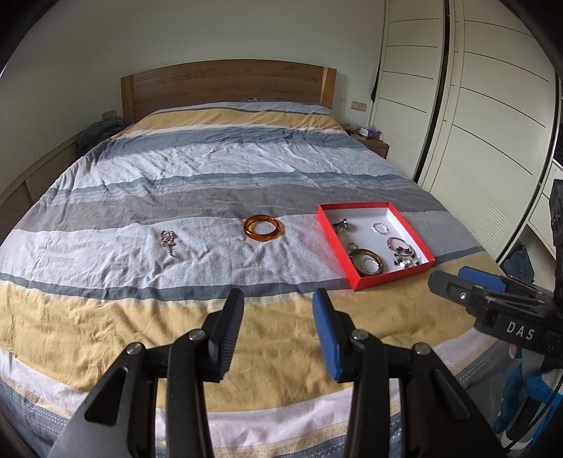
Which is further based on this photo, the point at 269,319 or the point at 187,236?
the point at 187,236

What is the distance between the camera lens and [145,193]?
0.528 meters

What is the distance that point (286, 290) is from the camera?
13.39 inches

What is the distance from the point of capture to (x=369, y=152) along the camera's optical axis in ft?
3.288

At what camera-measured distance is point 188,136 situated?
38.42 inches

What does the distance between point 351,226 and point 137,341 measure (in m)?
0.475

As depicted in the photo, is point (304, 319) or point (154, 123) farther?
point (154, 123)

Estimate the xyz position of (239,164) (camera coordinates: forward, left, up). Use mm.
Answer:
(724, 138, 257)

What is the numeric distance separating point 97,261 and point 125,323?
17.6 cm

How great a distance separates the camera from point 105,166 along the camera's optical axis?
699mm

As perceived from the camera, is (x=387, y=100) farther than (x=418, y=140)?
Yes

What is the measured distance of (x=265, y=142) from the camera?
944 mm

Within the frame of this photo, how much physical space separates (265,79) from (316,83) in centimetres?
44.0

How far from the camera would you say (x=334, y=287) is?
0.353 meters

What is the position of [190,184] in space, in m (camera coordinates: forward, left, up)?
(0.581, 0.258, 0.154)

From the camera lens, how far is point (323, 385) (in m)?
0.227

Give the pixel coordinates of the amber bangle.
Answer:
[263,228]

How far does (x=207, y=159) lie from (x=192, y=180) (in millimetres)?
178
